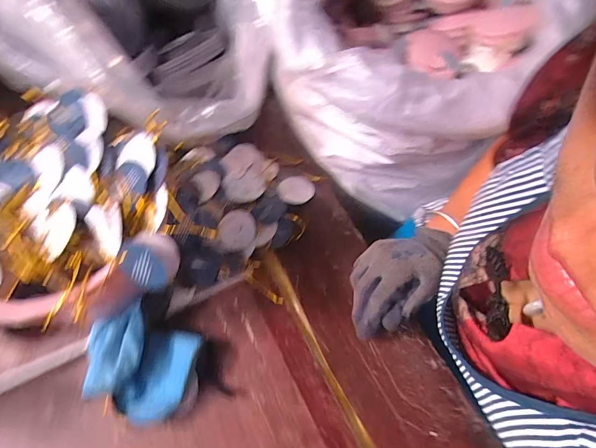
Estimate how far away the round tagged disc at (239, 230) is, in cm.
48.3
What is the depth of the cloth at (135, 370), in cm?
40.6
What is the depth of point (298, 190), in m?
0.51
